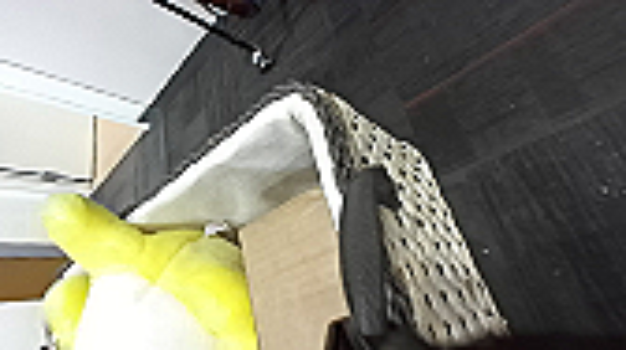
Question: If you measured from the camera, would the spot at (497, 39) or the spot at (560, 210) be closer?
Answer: The spot at (560, 210)

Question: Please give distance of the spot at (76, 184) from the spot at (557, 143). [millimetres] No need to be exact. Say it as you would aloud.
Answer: Three thousand five hundred eighty-four millimetres

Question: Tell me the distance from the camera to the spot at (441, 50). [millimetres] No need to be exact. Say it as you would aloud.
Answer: Eight hundred ninety-eight millimetres

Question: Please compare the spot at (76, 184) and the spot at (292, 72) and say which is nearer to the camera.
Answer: The spot at (292, 72)

